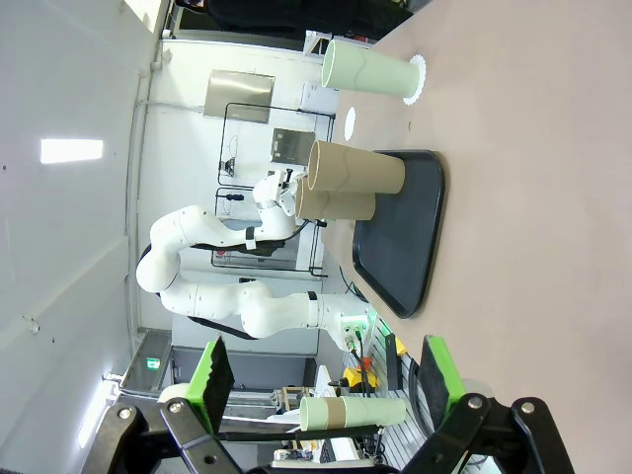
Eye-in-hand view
What is the depth value of the spot at <550, 134>, in centimetres? A rough figure will do. Answer: 28 centimeters from the camera.
What is the depth value of the spot at <185, 144>, in centimetres? A rough figure will do. Answer: 396 centimeters from the camera.
What is the depth value of the spot at <235, 78>, in centimetres? A rough figure will do. Answer: 391 centimeters from the camera.
